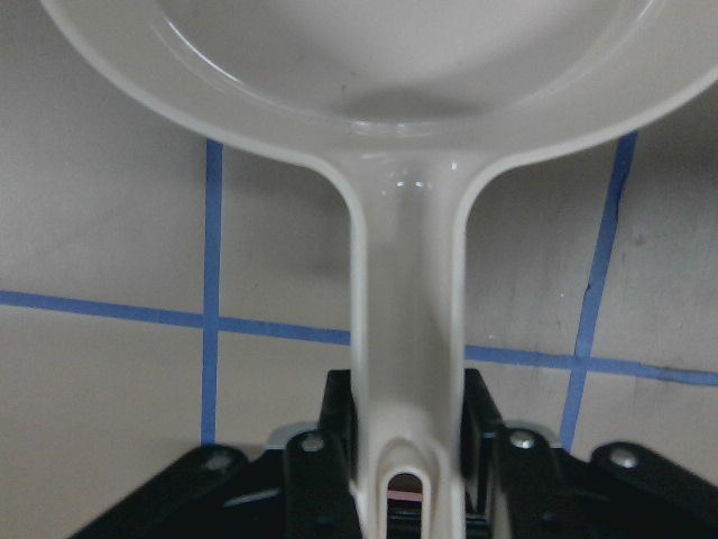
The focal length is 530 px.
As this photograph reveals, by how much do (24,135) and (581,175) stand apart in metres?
0.333

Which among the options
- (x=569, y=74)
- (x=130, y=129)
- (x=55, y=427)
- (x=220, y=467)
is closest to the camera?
(x=220, y=467)

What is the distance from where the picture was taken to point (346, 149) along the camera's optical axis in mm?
161

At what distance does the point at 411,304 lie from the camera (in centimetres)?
15.1

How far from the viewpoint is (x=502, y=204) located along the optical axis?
1.021ft

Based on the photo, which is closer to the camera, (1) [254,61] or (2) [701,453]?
(1) [254,61]

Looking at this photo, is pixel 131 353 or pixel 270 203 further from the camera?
pixel 131 353

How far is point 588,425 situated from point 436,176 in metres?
0.261

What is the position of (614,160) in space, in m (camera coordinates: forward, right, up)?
(0.302, 0.142, 0.062)

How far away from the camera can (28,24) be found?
0.300m

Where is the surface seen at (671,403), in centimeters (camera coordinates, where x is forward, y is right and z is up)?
(33.8, 19.6, -8.8)

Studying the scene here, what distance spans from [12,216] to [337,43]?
256 mm

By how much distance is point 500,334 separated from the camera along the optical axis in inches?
13.03

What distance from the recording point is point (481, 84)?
0.641ft

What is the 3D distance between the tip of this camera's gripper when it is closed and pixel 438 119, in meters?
0.104

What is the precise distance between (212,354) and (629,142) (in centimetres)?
28.6

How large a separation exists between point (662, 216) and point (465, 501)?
0.788ft

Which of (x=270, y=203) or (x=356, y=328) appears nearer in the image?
(x=356, y=328)

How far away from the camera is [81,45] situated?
0.137m

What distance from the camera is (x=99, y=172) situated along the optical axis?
0.319 metres

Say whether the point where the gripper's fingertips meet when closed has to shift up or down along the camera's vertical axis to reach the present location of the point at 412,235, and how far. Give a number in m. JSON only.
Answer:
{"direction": "up", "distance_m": 0.048}

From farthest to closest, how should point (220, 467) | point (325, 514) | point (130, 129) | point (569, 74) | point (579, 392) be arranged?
point (579, 392) → point (130, 129) → point (569, 74) → point (220, 467) → point (325, 514)

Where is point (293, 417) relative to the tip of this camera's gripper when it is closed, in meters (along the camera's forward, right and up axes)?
(0.193, -0.062, -0.061)

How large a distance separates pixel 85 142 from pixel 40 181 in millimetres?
40

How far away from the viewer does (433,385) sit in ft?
0.485

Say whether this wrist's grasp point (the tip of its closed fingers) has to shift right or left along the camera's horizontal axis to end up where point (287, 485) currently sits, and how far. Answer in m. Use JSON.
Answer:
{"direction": "left", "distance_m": 0.025}

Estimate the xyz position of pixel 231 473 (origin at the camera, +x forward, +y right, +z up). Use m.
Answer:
(0.100, -0.026, -0.039)
